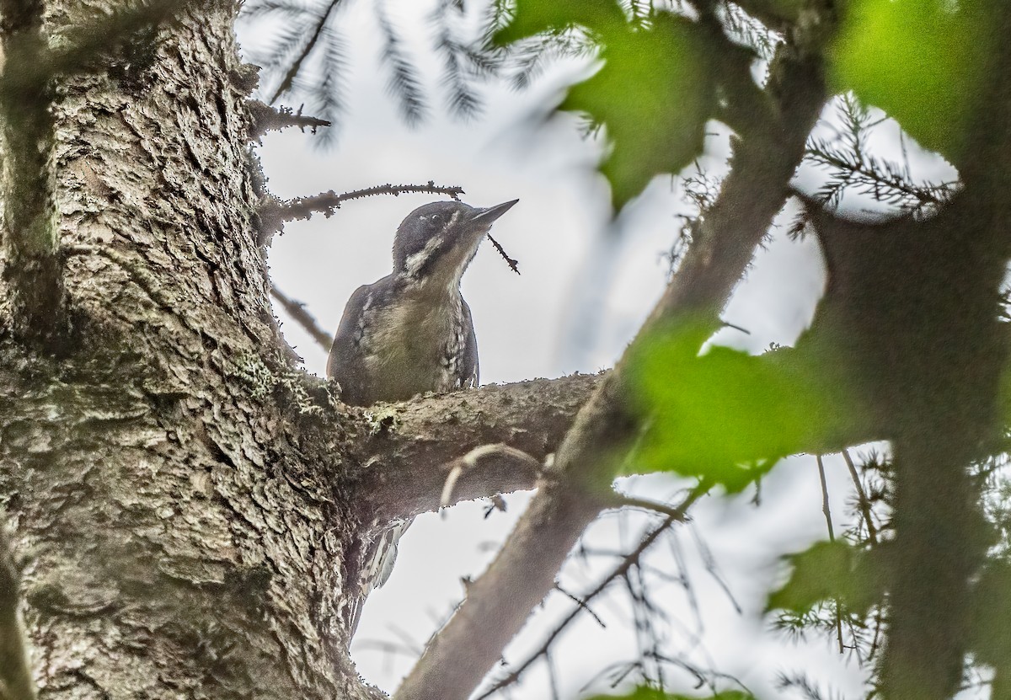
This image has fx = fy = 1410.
Compared to 0.031m, is the woodpecker at (411, 333) wider? Yes.
Length of the thin twig at (334, 202)? 0.096m.
Estimate how far from the lens the woodpecker at (411, 333) is. 0.767m.
Can you measure the woodpecker at (411, 333) to the thin twig at (334, 202)? 0.112m.
